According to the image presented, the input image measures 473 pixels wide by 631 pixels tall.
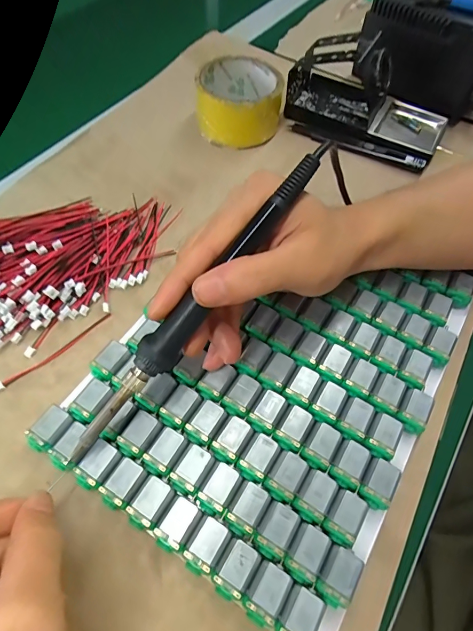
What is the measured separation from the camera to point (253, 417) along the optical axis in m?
0.24

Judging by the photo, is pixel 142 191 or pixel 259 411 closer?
pixel 259 411

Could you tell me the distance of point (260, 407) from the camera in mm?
245

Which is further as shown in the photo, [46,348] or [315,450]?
[46,348]

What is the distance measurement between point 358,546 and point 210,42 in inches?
21.57

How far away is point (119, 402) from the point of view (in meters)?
0.21

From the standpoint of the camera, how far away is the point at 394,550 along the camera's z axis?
22.4 cm

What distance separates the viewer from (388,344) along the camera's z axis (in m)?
0.27

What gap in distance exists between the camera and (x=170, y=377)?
0.25m

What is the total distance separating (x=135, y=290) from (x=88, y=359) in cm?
6.5

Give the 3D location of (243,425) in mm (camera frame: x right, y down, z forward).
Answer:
(4, 68, 238)

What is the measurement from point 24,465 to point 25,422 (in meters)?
0.03

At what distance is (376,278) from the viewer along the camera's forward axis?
295mm

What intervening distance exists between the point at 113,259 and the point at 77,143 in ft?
0.52

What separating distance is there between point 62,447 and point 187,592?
0.353 ft

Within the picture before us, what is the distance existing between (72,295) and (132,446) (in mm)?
125

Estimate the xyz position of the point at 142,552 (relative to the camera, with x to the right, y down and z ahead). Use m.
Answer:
(-0.053, 0.134, 0.217)

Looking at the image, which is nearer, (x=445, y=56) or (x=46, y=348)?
(x=46, y=348)

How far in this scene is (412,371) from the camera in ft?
0.85

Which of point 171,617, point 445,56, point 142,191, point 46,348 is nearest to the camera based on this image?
point 171,617

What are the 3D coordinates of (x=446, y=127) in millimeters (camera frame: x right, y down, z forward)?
(226, -203, 414)

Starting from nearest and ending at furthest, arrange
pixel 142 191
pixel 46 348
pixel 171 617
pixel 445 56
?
pixel 171 617 → pixel 46 348 → pixel 142 191 → pixel 445 56

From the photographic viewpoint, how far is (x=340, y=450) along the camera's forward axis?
23.8 cm
